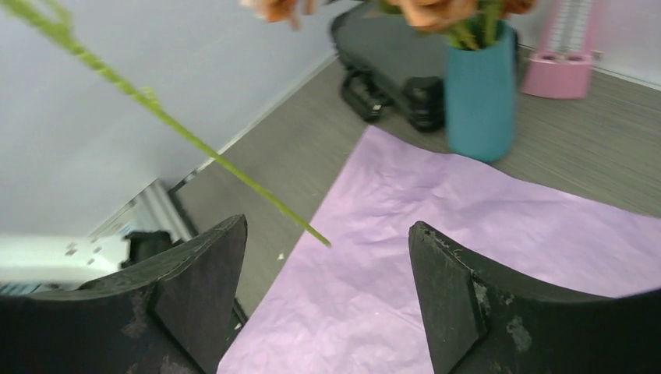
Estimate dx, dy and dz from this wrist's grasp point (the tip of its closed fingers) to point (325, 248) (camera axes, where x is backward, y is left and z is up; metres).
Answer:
(-0.409, 0.009, -0.082)

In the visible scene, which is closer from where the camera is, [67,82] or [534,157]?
[534,157]

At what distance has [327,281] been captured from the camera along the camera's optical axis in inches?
20.75

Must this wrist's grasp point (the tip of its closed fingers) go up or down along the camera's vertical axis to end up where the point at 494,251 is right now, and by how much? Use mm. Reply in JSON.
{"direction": "down", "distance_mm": 70}

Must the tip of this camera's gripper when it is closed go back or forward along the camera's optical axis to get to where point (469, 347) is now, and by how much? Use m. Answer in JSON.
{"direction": "back", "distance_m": 0.065}

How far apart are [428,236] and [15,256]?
521 mm

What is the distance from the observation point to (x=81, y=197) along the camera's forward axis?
714mm

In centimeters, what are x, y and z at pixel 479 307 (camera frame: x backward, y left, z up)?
(-8.0, -3.5, -2.8)

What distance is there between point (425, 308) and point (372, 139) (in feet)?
1.67

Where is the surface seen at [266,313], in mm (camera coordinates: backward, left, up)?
(-531, 105, -197)

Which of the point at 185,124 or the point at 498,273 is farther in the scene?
the point at 185,124

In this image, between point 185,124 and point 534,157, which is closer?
point 534,157

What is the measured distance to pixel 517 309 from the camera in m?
0.06

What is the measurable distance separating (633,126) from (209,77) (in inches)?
30.43

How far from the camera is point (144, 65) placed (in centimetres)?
64.5

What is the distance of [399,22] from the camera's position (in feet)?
2.13

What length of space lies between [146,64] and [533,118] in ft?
2.34

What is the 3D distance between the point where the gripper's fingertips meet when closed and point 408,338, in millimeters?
366

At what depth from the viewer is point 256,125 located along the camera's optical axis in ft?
2.59

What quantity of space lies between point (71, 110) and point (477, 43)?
0.69 metres

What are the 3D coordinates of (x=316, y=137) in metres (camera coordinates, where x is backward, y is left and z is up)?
(-0.704, 0.033, 0.107)

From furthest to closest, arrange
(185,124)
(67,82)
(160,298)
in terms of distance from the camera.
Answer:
(185,124) → (67,82) → (160,298)

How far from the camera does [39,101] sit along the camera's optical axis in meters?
0.58

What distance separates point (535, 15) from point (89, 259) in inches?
31.80

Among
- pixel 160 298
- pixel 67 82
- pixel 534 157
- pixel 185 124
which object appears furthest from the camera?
pixel 185 124

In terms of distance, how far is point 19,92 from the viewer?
1.823 feet

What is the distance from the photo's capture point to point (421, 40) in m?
0.60
